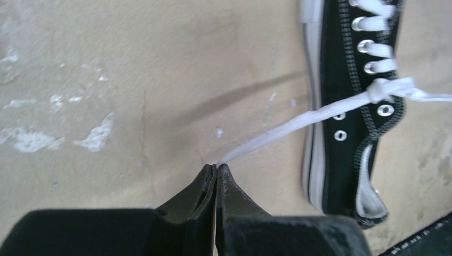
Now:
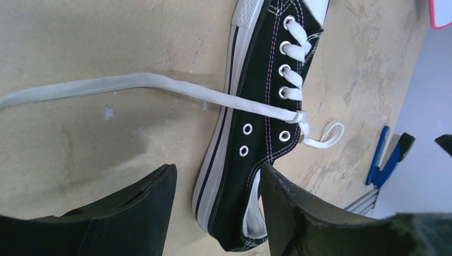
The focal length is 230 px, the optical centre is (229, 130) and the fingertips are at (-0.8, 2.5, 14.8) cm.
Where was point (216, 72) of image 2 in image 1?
[297, 69]
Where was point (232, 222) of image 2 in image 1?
[346, 203]
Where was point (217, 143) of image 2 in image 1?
[313, 133]
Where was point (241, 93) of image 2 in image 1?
[325, 82]
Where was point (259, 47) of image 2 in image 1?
[331, 34]
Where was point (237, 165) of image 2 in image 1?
[338, 150]
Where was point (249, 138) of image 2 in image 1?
[344, 122]
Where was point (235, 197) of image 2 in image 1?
[344, 179]
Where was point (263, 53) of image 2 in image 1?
[336, 38]
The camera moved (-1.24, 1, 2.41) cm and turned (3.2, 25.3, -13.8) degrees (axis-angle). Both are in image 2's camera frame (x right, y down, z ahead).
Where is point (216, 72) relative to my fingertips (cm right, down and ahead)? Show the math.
Same point in image 1: (297, 69)
Lens distortion: small
With the camera's turn undone = (297, 69) rotated by (-3.2, -25.3, 13.8) degrees = (204, 90)
Disparity in y = 90 - 72 = 18 px
Pixels from centre = 90 - 130 = -40 px
Depth = (focal length * move down - pixels from centre * move ahead) / disparity = (230 * 1 - (-40) * 2.41) / 18 = (230 - (-96.4)) / 18 = 326.4 / 18 = 18.1 cm
Right of the camera = (x - centre x) * depth / focal length = (216 - 229) * 18.1 / 230 = -1.0 cm
Down from the camera = (y - centre y) * depth / focal length = (72 - 130) * 18.1 / 230 = -4.6 cm
Offset = (right, down, depth) - fingertips = (-1.0, -4.6, 18.1) - (-0.8, 2.5, 14.8) = (-0.2, -7.1, 3.3) cm
Is that point where the fingertips would close? no
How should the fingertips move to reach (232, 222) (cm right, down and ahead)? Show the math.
Same point in image 1: (346, 203)
Lens distortion: small
With the camera's turn undone = (346, 203) rotated by (-3.2, -25.3, 13.8) degrees = (218, 222)
Disparity in x = 218 - 232 = -14 px
Pixels from centre = 218 - 229 = -11 px
Depth = (focal length * move right - pixels from centre * move ahead) / disparity = (230 * (-1.24) - (-11) * 2.41) / (-14) = (-285.2 - (-26.51)) / (-14) = -258.69 / (-14) = 18.5 cm
Right of the camera = (x - centre x) * depth / focal length = (232 - 229) * 18.5 / 230 = 0.2 cm
Down from the camera = (y - centre y) * depth / focal length = (222 - 130) * 18.5 / 230 = 7.4 cm
Offset = (right, down, depth) - fingertips = (0.2, 7.4, 18.5) - (-0.8, 2.5, 14.8) = (1.0, 4.9, 3.7) cm
Is that point where the fingertips would close? no
